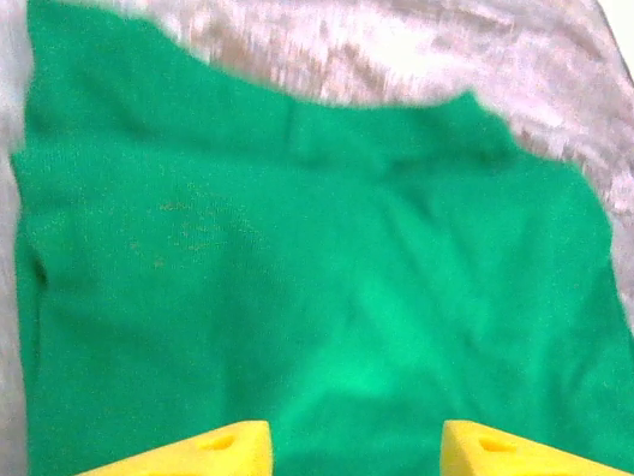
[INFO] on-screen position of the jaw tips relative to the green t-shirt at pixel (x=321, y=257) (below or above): Below.
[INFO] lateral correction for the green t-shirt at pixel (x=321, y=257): Left.
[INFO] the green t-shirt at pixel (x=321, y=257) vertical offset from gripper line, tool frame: Up: 0.6 cm.
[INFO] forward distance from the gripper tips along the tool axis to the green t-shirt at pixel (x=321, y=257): 7.9 cm.
